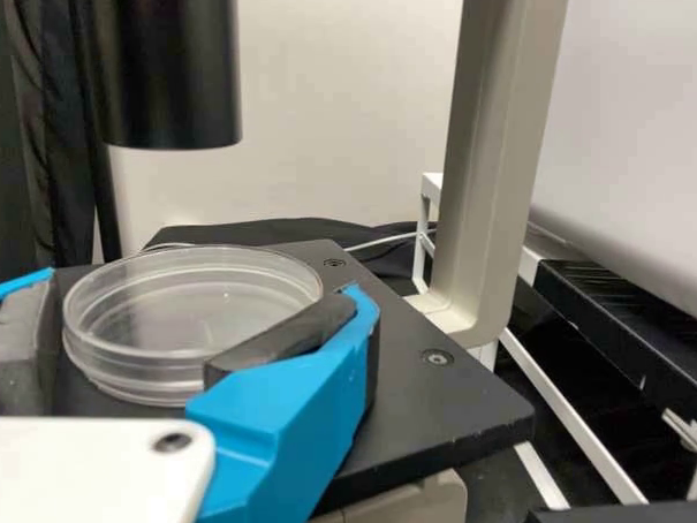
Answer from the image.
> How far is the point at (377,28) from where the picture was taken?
The camera is 0.745m from the point at (377,28).
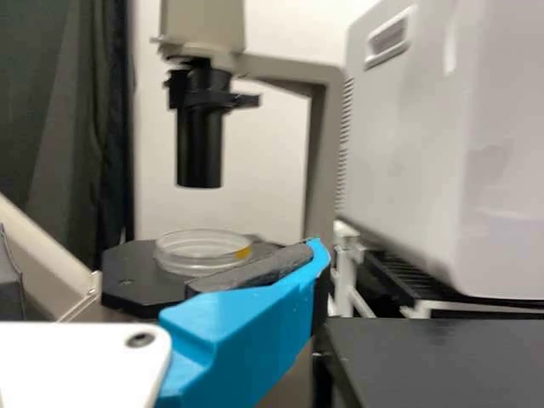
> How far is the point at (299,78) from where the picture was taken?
The camera is 0.357m from the point at (299,78).
